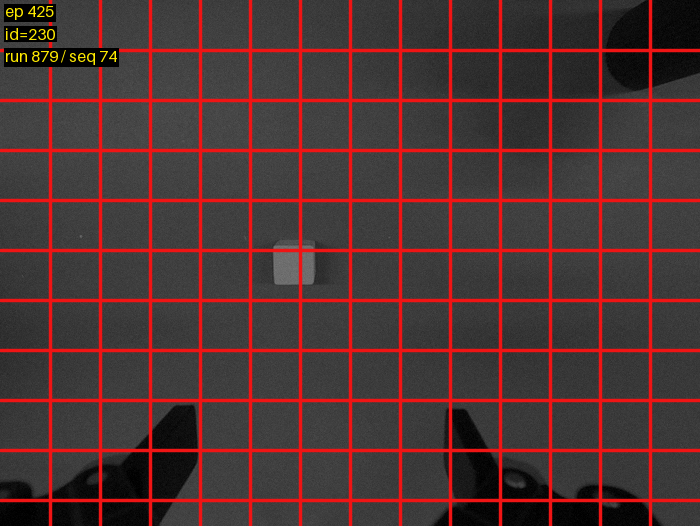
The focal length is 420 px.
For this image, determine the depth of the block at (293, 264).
Roughly 51.8 cm from the viewpoint.
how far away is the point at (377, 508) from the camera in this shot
It's roughly 64.7 cm from the lens.
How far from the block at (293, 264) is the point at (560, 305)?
Around 36.9 cm, point to point.
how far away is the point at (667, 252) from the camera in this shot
Maybe 56.7 cm.
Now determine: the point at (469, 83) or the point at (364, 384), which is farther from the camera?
The point at (364, 384).
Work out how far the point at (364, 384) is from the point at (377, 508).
It's about 20.7 cm.
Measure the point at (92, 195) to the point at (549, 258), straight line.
The distance is about 61.4 cm.
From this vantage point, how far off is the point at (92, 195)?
Roughly 55.2 cm.
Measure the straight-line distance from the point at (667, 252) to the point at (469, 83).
About 35.1 cm apart.
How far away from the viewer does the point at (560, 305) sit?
Its depth is about 58.2 cm.
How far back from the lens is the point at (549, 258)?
56.9 cm or so.
